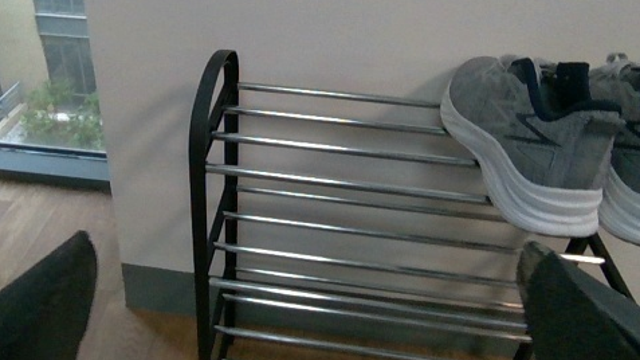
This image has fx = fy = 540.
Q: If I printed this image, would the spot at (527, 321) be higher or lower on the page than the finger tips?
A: In the image, the spot at (527, 321) appears lower than the finger tips.
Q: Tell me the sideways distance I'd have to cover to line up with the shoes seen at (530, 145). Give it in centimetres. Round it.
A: 20 centimetres right, approximately.
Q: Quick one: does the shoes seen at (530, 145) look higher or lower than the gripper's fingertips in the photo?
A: In the photo, the shoes seen at (530, 145) appears higher than the gripper's fingertips.
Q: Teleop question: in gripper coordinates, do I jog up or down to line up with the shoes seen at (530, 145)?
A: Move down.
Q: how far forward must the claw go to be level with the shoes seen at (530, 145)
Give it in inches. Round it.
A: Estimated 10 inches.
